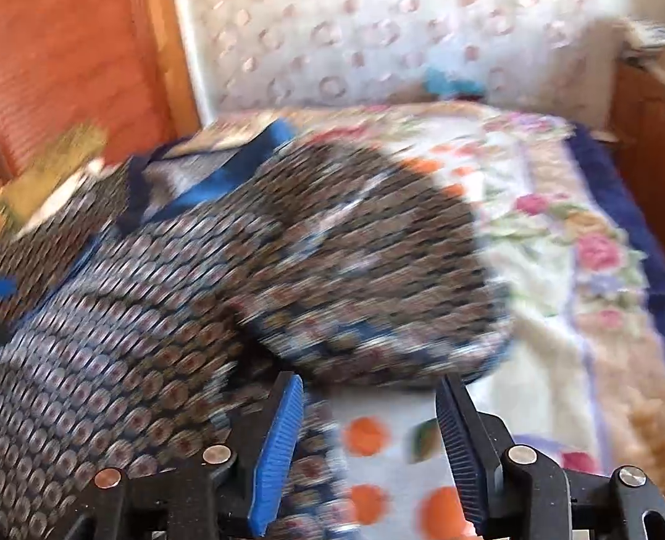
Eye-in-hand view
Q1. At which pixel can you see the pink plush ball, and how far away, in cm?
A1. pink plush ball not found

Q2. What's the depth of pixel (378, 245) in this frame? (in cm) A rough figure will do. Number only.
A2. 28

